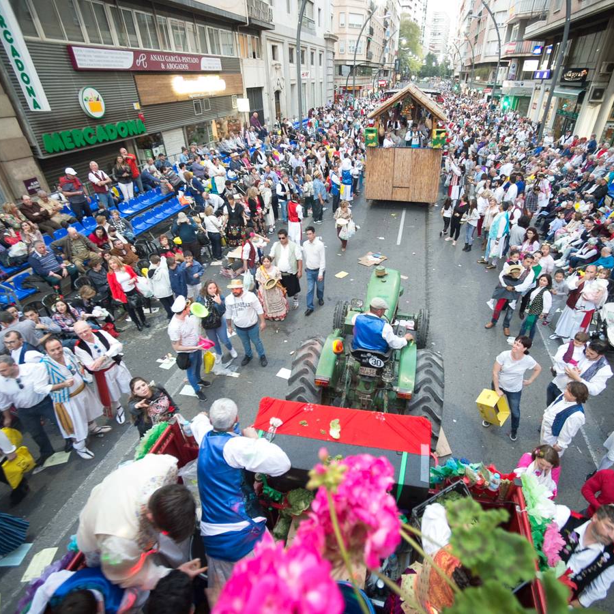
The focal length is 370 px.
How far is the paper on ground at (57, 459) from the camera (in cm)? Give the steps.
Edges: (43, 466), (70, 452)
Physical size ≈ 42.0 cm
Size in the image = √((70 − 43)² + (466 − 452)²) = 30 px
Distance from the camera = focal length × physical size ÷ size in the image = 370 × 42.0 ÷ 30 = 518.0 cm
